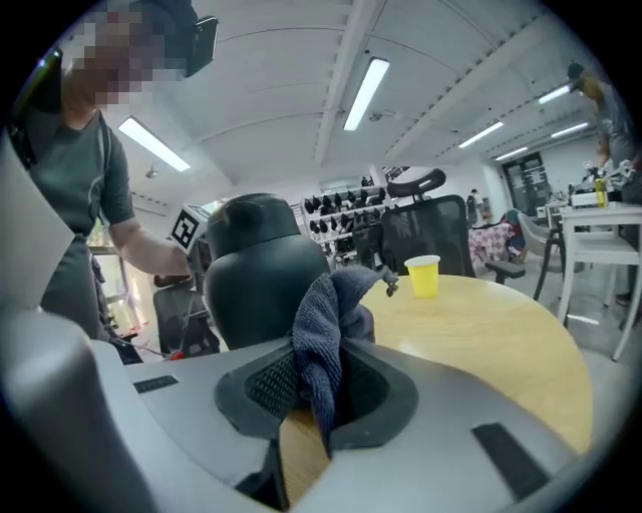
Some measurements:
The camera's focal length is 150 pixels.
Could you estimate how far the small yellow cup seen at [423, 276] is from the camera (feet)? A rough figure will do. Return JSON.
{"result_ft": 1}
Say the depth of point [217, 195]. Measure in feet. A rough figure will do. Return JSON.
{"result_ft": 9}
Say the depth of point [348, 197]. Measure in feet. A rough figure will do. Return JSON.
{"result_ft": 9}
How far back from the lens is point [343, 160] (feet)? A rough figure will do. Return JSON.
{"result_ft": 11}
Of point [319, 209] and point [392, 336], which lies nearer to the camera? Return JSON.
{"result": "point [392, 336]"}
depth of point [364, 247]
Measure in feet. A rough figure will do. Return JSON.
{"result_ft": 6}
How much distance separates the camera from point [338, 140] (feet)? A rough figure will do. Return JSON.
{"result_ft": 8}
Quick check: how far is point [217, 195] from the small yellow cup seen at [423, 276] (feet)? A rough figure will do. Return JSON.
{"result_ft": 13}
